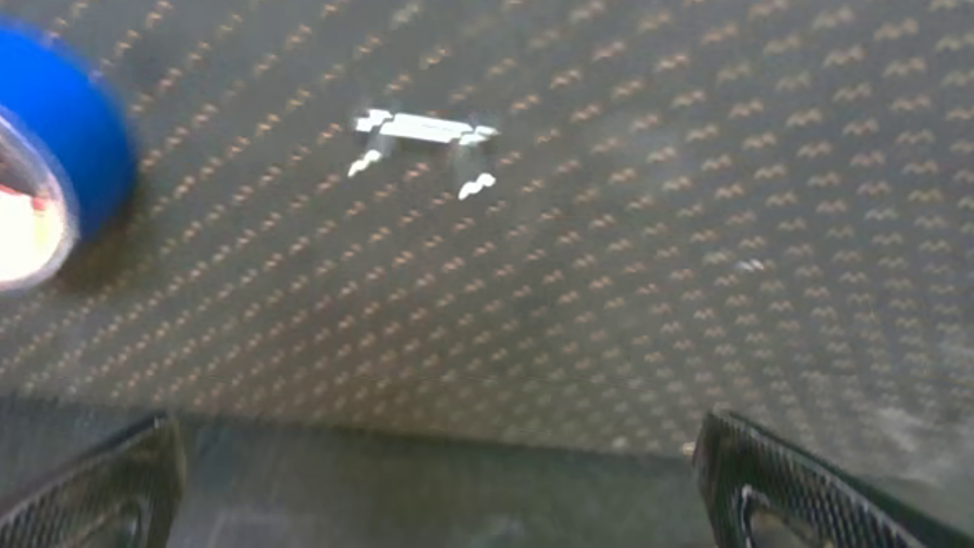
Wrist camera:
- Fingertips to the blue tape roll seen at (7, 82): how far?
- The gap is 19.1 centimeters.
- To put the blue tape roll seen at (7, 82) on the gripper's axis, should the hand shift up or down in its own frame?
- Move the gripper up.
